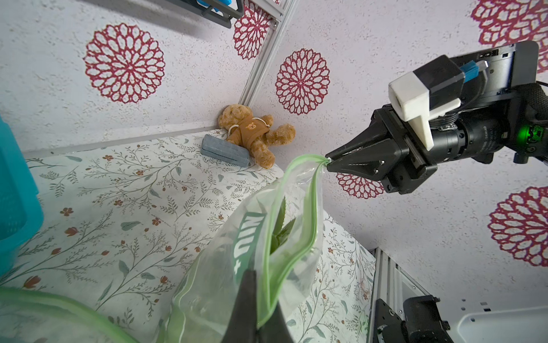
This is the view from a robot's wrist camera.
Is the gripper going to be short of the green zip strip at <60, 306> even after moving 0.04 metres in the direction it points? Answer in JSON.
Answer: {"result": true}
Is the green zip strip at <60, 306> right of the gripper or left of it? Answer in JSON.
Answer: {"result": "left"}
